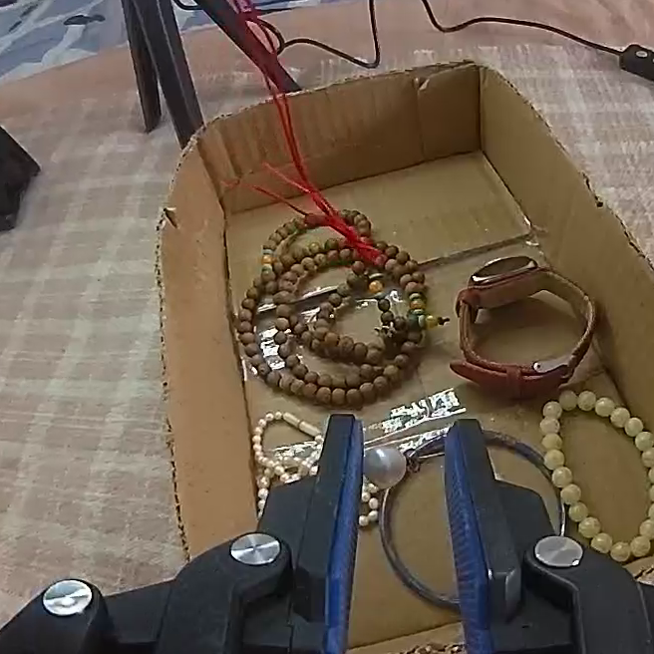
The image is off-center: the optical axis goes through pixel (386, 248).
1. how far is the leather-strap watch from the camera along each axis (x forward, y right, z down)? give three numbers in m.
[0.260, 0.051, 0.003]
